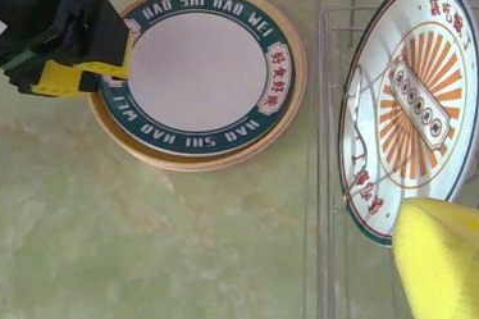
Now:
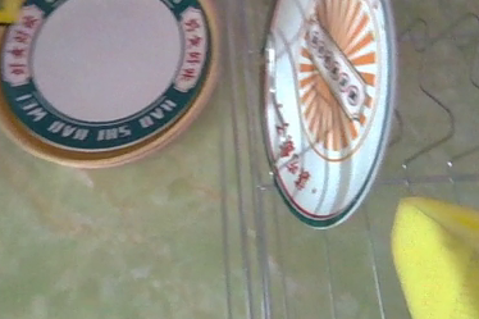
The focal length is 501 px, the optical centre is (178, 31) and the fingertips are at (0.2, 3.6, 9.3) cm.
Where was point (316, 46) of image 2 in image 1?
[401, 84]
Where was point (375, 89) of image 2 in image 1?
[459, 121]
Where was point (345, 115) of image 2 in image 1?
[425, 146]
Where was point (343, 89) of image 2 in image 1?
[426, 122]
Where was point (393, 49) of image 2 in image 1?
out of view
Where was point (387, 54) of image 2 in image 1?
[474, 90]
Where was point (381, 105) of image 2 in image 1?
[464, 136]
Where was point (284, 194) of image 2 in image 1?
[357, 217]
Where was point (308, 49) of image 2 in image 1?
[391, 86]
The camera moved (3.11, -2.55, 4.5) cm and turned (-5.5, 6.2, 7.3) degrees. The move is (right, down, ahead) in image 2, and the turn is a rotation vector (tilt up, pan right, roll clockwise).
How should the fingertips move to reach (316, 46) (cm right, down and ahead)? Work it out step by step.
Same point in image 1: (401, 84)
Lens distortion: small
Without the rotation = (401, 84) rotated by (5.5, -6.2, -7.3) degrees = (340, 11)
Disparity in y = 11 − 46 = -35 px
Pixels from centre = 11 − 31 = -20 px
Depth = (focal length × move down − pixels from centre × move ahead) ÷ disparity = (501 × (-2.55) − (-20) × 4.5) ÷ (-35) = (-1277.55 − (-90)) ÷ (-35) = -1187.55 ÷ (-35) = 33.9 cm
Right of the camera = (x − centre x) × depth ÷ focal length = (316 − 178) × 33.9 ÷ 501 = 9.3 cm
Down from the camera = (y − centre y) × depth ÷ focal length = (46 − 31) × 33.9 ÷ 501 = 1.0 cm
From the fingertips = (right, down, depth) − fingertips = (9.3, 1.0, 33.9) − (0.2, 3.6, 9.3) = (9.1, -2.6, 24.6) cm
If I closed now, would that point be between the fingertips? no
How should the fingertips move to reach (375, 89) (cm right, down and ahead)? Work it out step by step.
Same point in image 1: (459, 121)
Lens distortion: small
Without the rotation = (459, 121) rotated by (5.5, -6.2, -7.3) degrees = (395, 38)
Disparity in y = 38 − 89 = -51 px
Pixels from centre = 38 − 31 = 7 px
Depth = (focal length × move down − pixels from centre × move ahead) ÷ disparity = (501 × (-2.55) − 7 × 4.5) ÷ (-51) = (-1277.55 − 31.5) ÷ (-51) = -1309.05 ÷ (-51) = 25.7 cm
Right of the camera = (x − centre x) × depth ÷ focal length = (375 − 178) × 25.7 ÷ 501 = 10.1 cm
Down from the camera = (y − centre y) × depth ÷ focal length = (89 − 31) × 25.7 ÷ 501 = 3.0 cm
From the fingertips = (right, down, depth) − fingertips = (10.1, 3.0, 25.7) − (0.2, 3.6, 9.3) = (9.9, -0.6, 16.4) cm
If I closed now, would that point be between the fingertips? no
